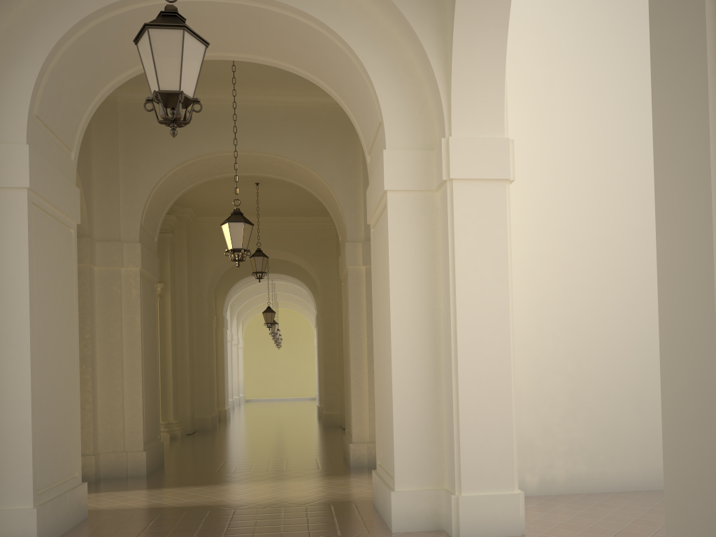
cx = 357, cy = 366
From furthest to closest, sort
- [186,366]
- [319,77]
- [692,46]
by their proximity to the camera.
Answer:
[186,366] > [319,77] > [692,46]

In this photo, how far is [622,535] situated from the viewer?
237 inches

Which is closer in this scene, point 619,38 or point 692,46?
point 692,46

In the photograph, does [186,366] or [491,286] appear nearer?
[491,286]

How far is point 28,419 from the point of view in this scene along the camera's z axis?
19.8ft

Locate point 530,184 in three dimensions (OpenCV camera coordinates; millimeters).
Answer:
(2272, -2389, 8072)

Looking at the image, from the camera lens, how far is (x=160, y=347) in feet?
55.3

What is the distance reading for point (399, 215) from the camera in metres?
6.45

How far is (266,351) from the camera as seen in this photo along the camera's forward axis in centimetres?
4558

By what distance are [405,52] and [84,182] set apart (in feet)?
19.7

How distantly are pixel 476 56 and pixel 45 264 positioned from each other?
193 inches

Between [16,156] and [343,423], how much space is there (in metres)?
13.2

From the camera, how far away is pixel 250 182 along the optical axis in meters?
15.6

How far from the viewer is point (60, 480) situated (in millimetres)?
6812

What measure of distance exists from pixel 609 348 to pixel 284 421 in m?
15.5

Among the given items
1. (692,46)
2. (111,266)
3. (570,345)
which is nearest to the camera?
(692,46)

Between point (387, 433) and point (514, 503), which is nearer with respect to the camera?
point (514, 503)

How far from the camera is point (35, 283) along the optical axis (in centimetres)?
619

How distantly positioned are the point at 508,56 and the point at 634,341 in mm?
4130

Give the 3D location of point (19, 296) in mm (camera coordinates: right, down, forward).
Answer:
(-3329, -683, 6030)

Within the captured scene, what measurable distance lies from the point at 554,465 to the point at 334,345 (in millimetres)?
11984

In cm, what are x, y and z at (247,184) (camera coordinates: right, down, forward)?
(-285, -467, 1573)

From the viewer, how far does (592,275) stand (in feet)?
26.7
